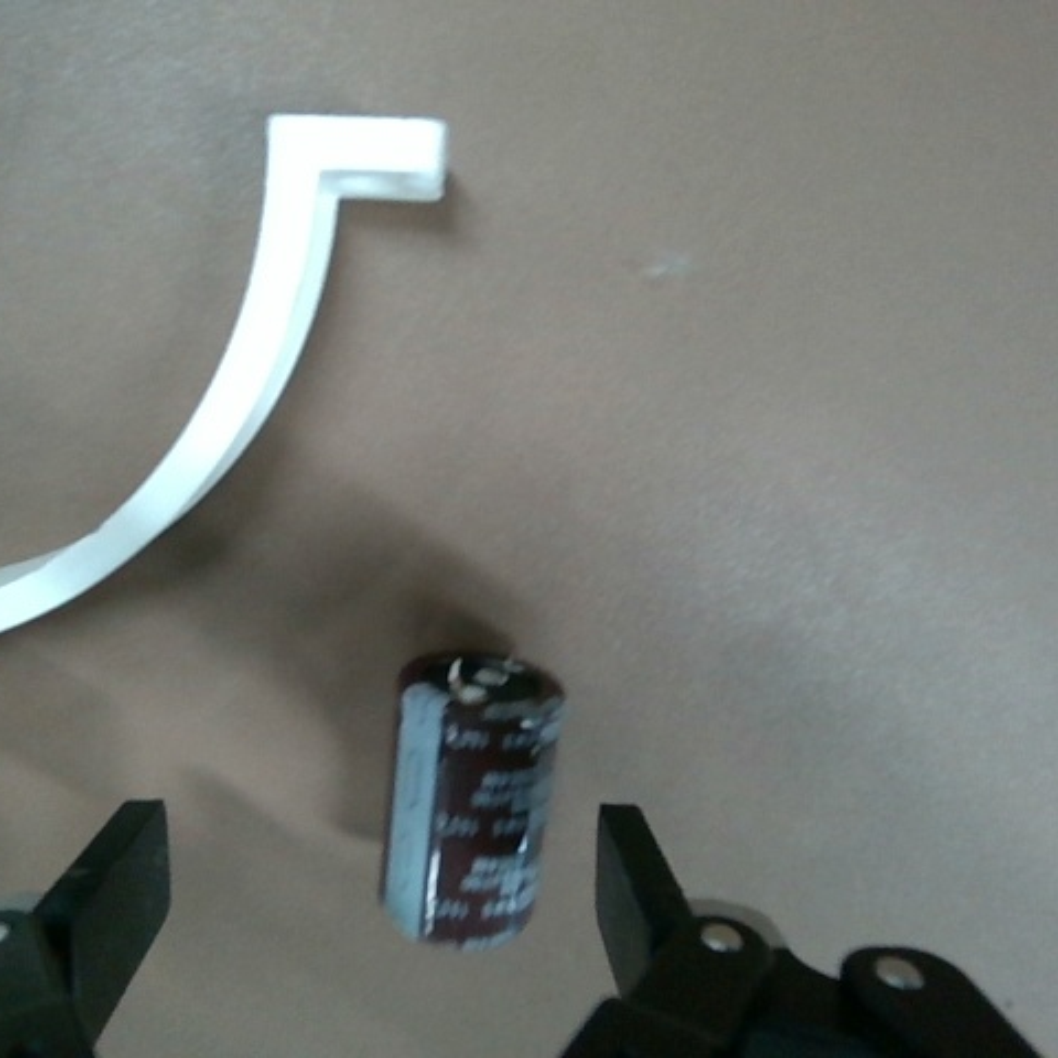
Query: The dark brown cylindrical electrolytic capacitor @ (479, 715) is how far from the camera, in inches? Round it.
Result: 6 in
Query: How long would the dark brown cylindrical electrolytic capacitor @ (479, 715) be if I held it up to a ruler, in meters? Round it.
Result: 0.05 m
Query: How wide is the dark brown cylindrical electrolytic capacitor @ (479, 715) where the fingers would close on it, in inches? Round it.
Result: 1 in
